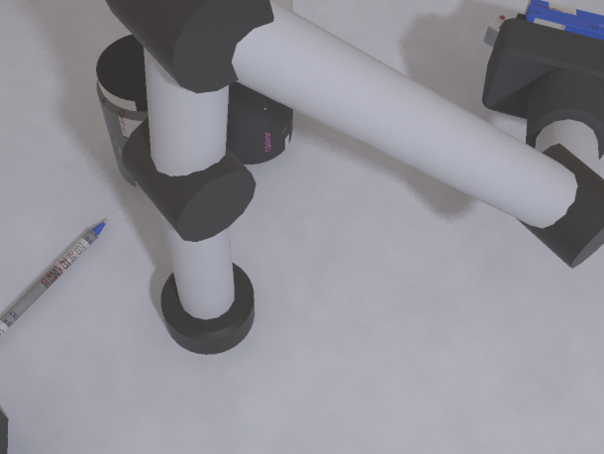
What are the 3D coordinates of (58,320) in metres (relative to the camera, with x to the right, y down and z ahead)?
(-0.191, 0.073, 0.570)

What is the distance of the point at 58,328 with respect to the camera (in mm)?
567

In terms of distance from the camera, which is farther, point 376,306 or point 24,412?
point 376,306

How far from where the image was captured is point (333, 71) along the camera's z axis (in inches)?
13.53

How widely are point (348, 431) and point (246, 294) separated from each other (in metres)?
0.126

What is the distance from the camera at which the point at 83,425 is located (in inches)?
20.73

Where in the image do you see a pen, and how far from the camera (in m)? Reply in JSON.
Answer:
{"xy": [44, 283], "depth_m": 0.577}

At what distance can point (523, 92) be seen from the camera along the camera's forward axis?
1.839 ft

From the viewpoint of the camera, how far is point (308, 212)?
2.083 ft

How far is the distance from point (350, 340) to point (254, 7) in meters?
0.322

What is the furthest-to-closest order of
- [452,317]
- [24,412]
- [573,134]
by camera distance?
[452,317] → [24,412] → [573,134]

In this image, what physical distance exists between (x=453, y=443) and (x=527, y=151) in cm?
23.3

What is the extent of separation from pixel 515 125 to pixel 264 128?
0.826 feet

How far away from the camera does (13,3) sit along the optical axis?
0.763 meters

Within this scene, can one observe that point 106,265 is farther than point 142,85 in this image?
Yes

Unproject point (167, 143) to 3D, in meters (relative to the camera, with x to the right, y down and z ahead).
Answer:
(-0.069, -0.043, 0.374)

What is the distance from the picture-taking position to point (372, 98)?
0.357 m

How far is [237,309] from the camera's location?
0.543 m
